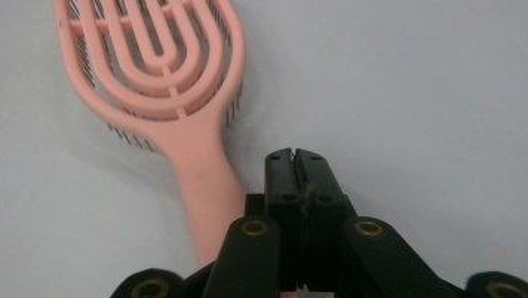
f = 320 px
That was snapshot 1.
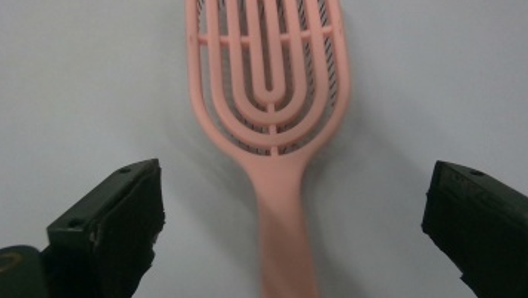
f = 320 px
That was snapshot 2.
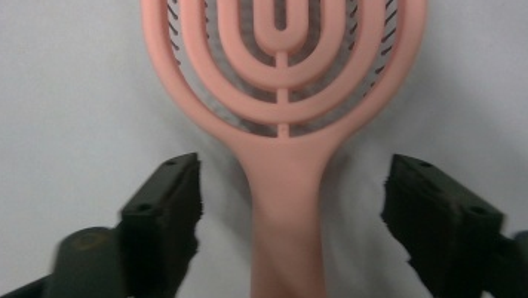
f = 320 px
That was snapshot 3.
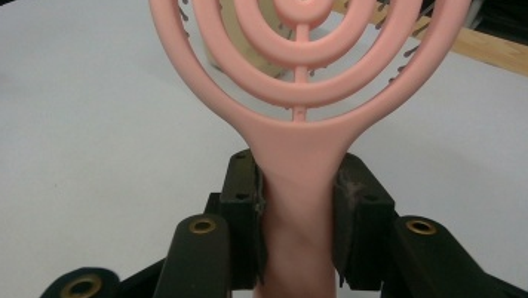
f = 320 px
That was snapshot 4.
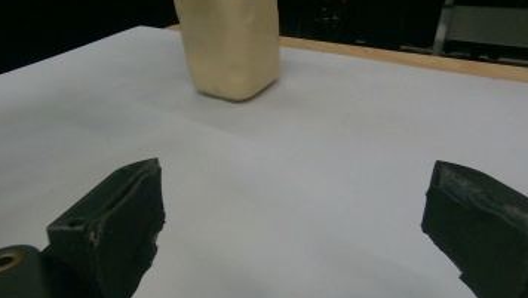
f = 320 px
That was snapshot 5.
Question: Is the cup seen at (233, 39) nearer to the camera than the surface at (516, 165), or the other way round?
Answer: surface at (516, 165)

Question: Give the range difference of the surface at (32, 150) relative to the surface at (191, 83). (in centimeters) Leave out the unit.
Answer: -9.6

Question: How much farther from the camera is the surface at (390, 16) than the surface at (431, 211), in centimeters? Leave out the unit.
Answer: 153.1

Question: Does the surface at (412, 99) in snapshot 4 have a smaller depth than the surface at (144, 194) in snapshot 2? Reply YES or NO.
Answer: NO

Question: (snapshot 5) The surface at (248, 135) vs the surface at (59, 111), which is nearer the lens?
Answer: surface at (248, 135)

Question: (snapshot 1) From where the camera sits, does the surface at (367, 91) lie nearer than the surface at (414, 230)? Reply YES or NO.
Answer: NO

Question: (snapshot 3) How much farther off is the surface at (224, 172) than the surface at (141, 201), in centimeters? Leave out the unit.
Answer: 5.1

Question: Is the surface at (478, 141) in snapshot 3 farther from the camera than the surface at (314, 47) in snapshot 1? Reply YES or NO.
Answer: NO

